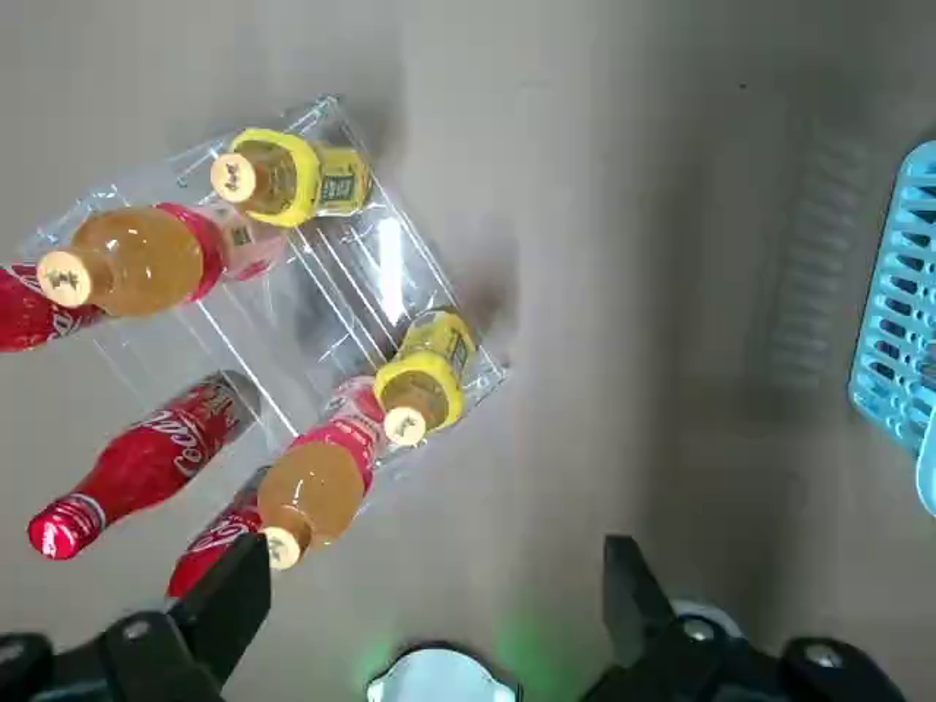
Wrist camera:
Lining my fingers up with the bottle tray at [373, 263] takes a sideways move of 4 in left.
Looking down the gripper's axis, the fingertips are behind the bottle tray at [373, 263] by 17 in.
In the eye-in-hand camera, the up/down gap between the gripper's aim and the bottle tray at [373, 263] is 4 in up.
